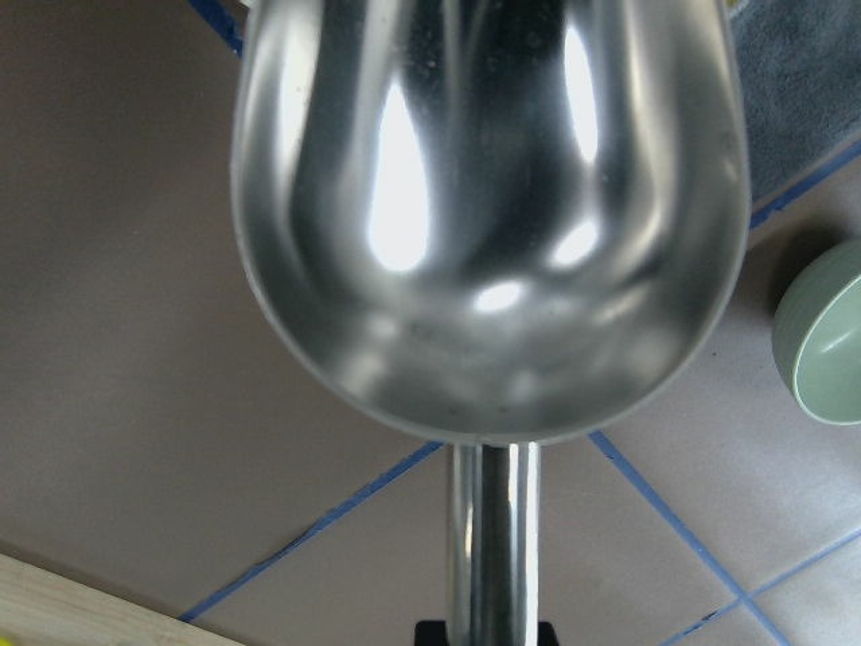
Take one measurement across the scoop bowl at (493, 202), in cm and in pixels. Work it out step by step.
True size: about 11.3 cm
Edges: (236, 222), (745, 222)
Size in pixels = 745 - 236 = 509 px
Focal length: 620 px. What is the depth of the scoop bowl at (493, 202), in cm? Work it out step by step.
Distance from the camera = focal length * true size / size in pixels = 620 * 11.3 / 509 = 13.8 cm
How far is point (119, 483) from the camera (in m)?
0.40
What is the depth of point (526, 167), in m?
0.13
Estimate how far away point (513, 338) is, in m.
0.13
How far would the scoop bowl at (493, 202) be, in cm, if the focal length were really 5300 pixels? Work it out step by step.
Distance from the camera = focal length * true size / size in pixels = 5300 * 11.3 / 509 = 117.7 cm
